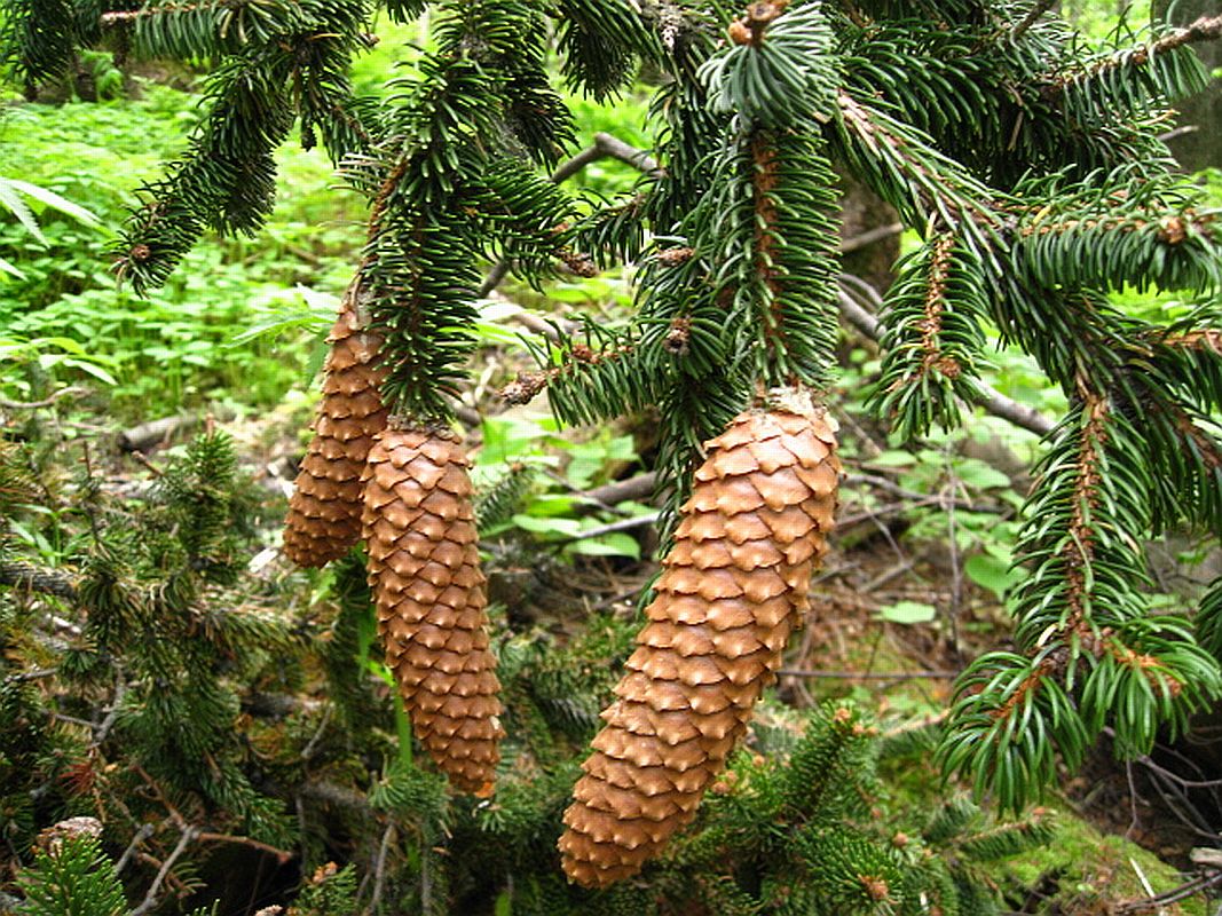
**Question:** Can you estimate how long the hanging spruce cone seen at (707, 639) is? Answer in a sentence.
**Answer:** From one end to the other, the hanging spruce cone seen at (707, 639) is roughly 12.0 centimeters.

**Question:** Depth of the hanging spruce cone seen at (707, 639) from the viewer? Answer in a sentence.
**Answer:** The hanging spruce cone seen at (707, 639) is at a depth of 31.3 centimeters.

